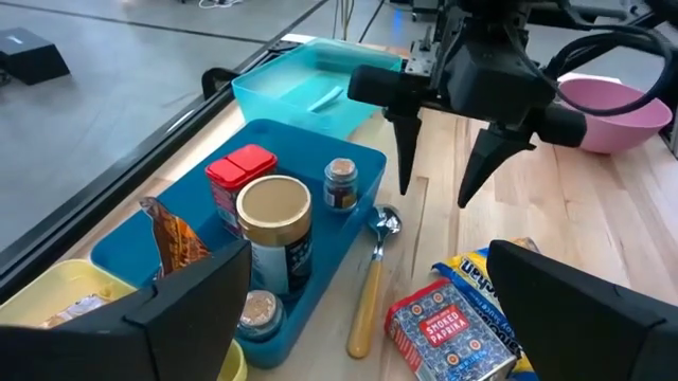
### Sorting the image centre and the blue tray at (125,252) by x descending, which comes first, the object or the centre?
the centre

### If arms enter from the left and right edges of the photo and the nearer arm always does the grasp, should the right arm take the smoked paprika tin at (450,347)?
yes

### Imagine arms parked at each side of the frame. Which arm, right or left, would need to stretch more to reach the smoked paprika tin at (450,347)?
left

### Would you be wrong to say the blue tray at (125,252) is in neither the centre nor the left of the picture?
yes

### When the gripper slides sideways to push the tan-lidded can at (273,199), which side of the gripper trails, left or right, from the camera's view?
right

